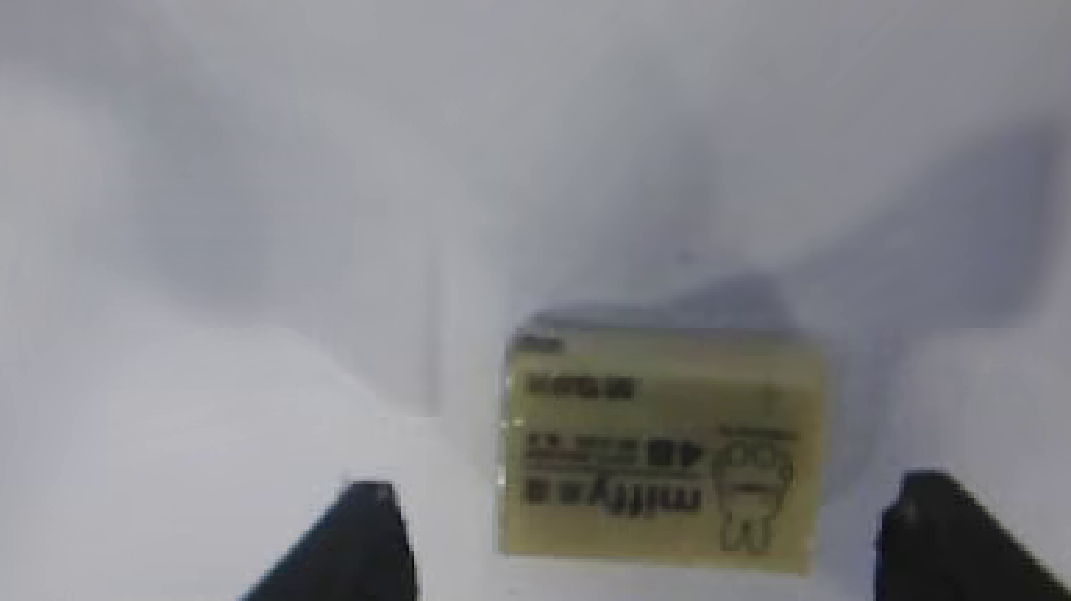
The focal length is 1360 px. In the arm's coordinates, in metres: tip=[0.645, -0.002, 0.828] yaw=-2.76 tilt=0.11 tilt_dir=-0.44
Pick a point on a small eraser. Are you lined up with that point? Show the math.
Small eraser: pixel (652, 443)
Spot straight below the gripper: (643, 444)
Error right in the image ≈ 0.001 m
Error up in the image ≈ 0.000 m
Image right, in the arm's axes = (cos(yaw), sin(yaw)) = (cos(-2.76), sin(-2.76)) = (-0.928, -0.372)
Image up, in the arm's axes = (-sin(yaw), cos(yaw)) = (0.372, -0.928)
Move = error right × image right + error up × image up = 0.001 × (-0.928, -0.372) + 0.000 × (0.372, -0.928) = (-0.001, 0.000) m
New position = tip + move = (0.645, -0.002) + (-0.001, 0.000) = (0.644, -0.002) m
Length of the move = √((-0.001)² + 0.000²) = 0.001 m
Lined up (within 0.02 m)? 0.001 < 0.02, so yes
